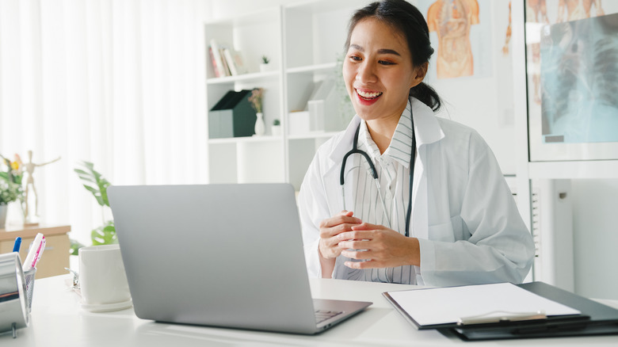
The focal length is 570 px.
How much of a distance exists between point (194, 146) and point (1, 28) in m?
1.47

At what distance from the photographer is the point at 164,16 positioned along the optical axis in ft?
13.0

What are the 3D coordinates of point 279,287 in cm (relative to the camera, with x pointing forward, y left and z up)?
(81, 4, -16)

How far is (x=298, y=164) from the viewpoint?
3.49m

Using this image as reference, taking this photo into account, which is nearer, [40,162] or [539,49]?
[539,49]

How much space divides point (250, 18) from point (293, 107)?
2.40 feet

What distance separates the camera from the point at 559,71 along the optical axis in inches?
88.6

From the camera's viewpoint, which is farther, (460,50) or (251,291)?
(460,50)

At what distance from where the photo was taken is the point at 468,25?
2.94m

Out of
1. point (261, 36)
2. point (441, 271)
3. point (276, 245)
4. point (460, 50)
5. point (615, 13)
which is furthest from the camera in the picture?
point (261, 36)

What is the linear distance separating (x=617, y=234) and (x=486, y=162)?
1582mm

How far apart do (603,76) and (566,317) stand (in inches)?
66.3

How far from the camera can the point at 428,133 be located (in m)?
1.47

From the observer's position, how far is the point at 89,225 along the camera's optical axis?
3.47 metres

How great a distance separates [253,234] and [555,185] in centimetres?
195

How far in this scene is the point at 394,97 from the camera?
5.05 ft

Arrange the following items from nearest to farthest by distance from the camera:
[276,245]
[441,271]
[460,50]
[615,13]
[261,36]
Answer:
[276,245]
[441,271]
[615,13]
[460,50]
[261,36]

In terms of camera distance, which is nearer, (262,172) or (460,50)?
(460,50)

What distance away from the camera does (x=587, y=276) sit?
2.71 metres

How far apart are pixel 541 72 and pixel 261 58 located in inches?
80.9

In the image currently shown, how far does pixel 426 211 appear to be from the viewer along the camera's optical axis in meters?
1.43

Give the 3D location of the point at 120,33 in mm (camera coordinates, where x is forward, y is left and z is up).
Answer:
(3668, 1215, 903)

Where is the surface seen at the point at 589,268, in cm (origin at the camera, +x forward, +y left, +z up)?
(270, -133, -45)
